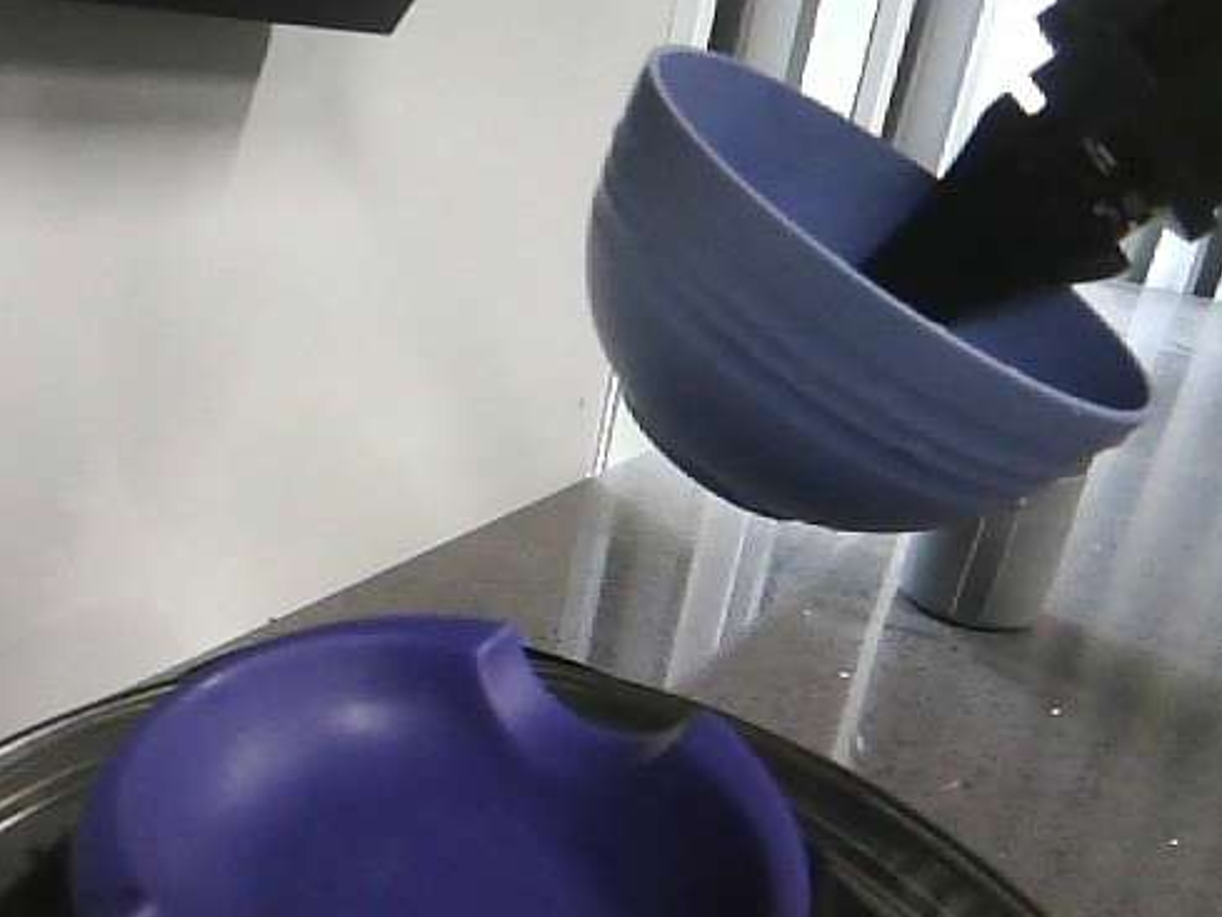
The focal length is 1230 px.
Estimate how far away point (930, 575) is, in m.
0.76
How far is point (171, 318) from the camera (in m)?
0.53
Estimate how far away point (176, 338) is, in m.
0.53
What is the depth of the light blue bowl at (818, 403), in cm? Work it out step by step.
True size ≈ 11.8 cm
Opposite edges: (608, 161), (1019, 496)
Size in the image = √((1019 − 608)² + (496 − 161)²) = 530 px
Depth = focal length × true size ÷ size in the image = 1230 × 11.8 ÷ 530 = 27.4 cm
